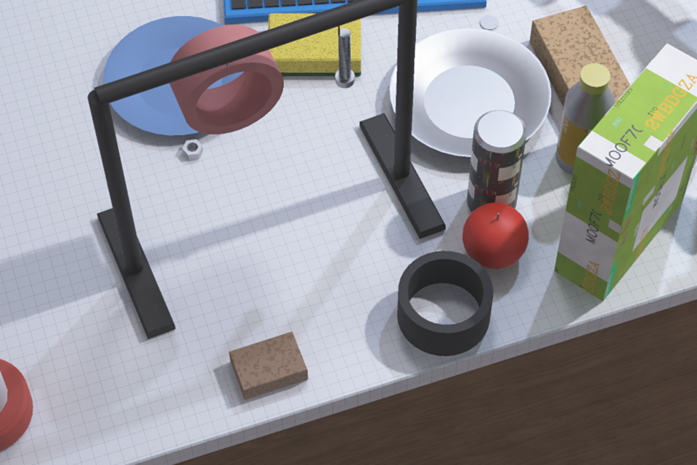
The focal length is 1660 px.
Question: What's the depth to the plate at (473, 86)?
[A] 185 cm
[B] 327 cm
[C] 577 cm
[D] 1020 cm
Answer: [A]

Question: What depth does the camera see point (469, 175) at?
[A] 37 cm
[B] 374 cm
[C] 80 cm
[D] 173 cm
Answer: [D]

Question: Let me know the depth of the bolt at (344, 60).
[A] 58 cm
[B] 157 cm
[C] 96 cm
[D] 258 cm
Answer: [B]

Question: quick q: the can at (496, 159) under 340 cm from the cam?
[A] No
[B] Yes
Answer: [B]

